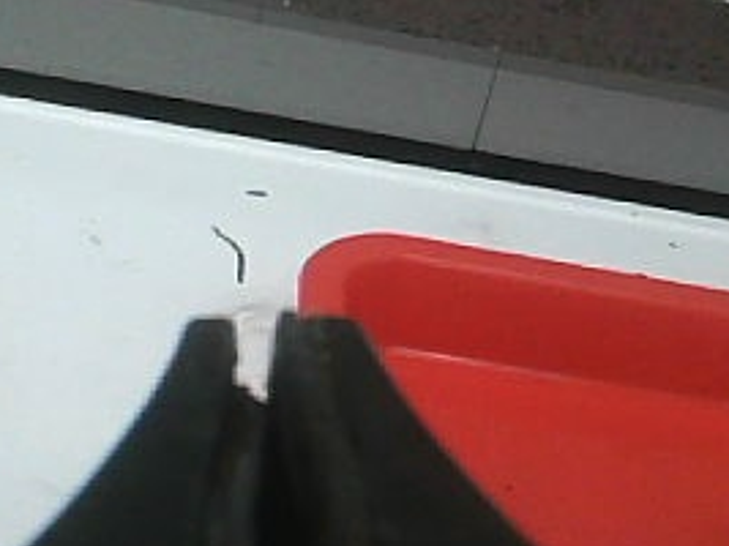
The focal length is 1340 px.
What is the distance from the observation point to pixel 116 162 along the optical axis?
1.644ft

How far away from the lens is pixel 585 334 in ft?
1.451

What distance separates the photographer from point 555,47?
530 mm

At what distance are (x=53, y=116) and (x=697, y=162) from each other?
0.265 meters

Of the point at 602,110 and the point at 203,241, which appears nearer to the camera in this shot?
the point at 203,241

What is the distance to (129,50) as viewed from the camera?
530mm

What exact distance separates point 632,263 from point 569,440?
12.2 cm

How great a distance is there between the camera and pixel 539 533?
1.266ft

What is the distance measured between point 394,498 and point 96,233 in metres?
0.384

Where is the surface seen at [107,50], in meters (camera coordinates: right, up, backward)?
(-0.104, 0.089, -0.530)

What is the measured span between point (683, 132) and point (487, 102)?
81mm

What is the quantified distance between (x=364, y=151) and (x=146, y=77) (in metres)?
0.097

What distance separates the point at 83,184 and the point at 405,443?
1.324ft

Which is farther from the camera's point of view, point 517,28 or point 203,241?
point 517,28

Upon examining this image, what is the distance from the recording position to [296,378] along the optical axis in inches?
4.23

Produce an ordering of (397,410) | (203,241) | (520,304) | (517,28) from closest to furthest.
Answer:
(397,410)
(520,304)
(203,241)
(517,28)

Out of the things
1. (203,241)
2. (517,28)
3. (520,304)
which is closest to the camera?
(520,304)

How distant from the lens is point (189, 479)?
0.090 metres

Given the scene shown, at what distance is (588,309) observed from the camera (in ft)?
1.441

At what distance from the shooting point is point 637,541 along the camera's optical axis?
39.2 centimetres

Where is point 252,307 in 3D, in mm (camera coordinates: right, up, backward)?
(-37, -11, -443)

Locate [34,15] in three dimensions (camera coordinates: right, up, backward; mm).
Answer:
(-131, 102, -519)
